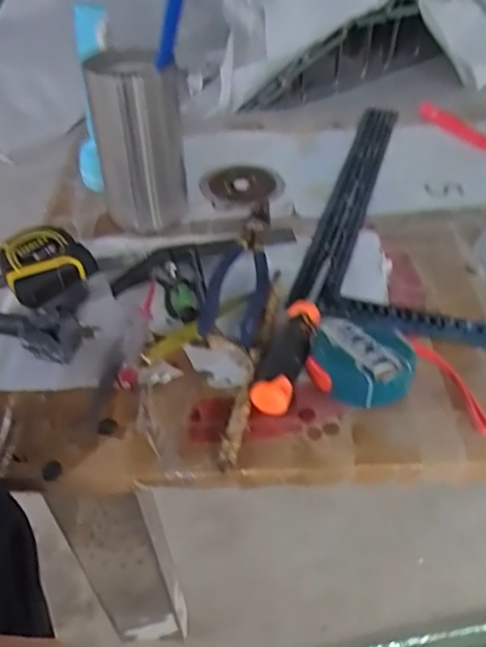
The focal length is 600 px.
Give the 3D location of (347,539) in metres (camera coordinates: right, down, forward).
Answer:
(0.144, 0.299, 0.816)

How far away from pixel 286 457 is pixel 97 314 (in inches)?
9.03

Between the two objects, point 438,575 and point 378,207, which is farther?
point 438,575

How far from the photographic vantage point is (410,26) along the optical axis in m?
1.876

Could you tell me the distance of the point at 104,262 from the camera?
583 mm

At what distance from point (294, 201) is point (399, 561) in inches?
19.85

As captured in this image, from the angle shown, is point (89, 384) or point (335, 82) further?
point (335, 82)

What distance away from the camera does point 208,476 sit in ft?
1.383

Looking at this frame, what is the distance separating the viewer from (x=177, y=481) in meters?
0.423

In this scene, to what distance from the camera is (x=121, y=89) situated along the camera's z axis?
0.549 meters

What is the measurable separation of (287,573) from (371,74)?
5.805ft

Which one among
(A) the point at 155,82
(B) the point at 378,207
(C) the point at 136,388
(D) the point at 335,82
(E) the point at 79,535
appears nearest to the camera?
(C) the point at 136,388

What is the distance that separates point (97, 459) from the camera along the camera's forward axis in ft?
1.414

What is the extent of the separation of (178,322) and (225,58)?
148.3cm

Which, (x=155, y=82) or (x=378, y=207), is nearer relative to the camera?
(x=155, y=82)

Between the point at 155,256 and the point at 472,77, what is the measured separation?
166.6 centimetres

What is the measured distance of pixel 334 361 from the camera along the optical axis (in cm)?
43.7

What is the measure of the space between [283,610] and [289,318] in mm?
492

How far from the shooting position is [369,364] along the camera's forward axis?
433 mm

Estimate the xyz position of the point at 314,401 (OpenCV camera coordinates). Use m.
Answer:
(0.056, 0.061, 0.460)

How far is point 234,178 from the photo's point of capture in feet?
2.275

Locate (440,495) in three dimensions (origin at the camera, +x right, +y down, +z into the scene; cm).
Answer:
(27.5, 24.0, 82.2)

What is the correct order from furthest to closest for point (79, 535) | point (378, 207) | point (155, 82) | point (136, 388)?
point (79, 535)
point (378, 207)
point (155, 82)
point (136, 388)
